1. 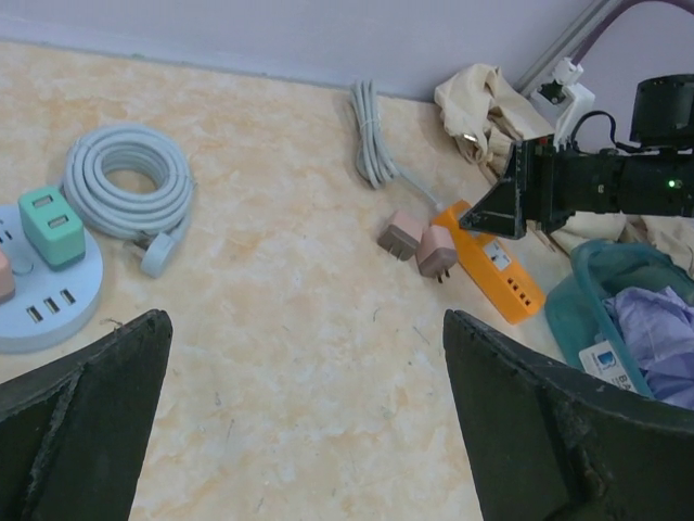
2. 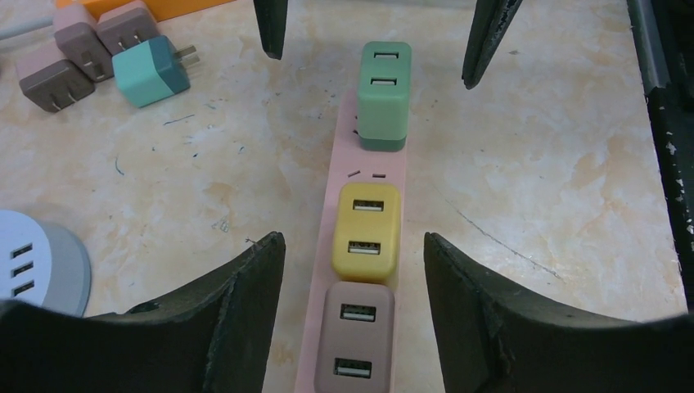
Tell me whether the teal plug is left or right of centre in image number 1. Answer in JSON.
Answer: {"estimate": "left"}
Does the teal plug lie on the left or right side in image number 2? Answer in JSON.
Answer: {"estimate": "left"}
